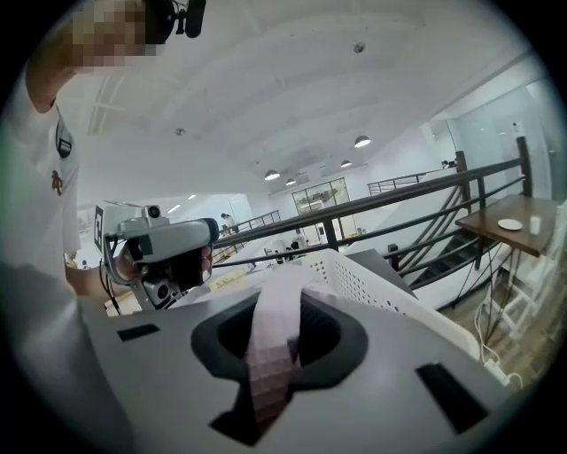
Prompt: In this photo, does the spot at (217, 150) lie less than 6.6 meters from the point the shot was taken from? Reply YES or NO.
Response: YES.

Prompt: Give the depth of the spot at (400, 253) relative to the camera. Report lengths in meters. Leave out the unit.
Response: 0.70

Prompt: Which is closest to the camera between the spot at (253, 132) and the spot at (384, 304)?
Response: spot at (384, 304)

